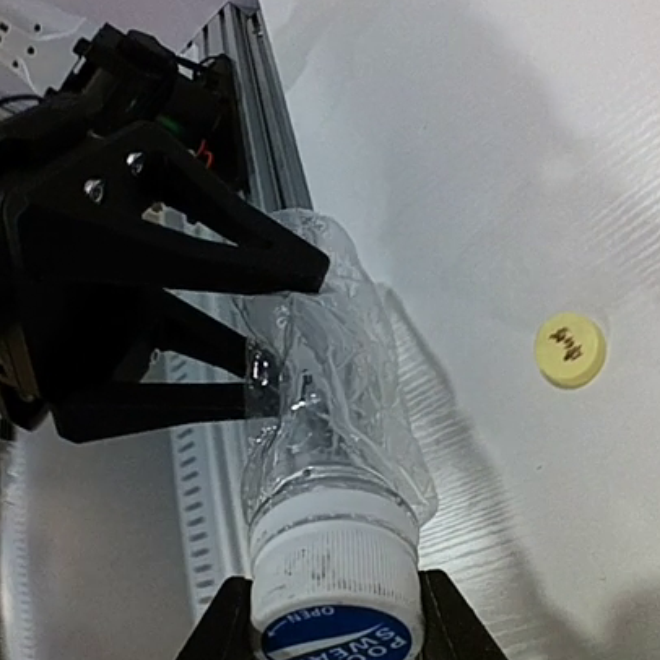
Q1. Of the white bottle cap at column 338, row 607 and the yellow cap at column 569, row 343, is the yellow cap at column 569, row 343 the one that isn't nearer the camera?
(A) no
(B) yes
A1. B

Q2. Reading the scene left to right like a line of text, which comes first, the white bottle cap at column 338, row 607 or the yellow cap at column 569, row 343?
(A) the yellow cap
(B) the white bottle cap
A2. B

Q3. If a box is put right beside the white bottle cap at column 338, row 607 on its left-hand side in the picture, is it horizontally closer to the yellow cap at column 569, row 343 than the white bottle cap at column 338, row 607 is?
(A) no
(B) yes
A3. A

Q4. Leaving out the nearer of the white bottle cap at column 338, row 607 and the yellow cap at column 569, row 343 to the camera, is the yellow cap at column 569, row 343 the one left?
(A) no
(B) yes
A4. B

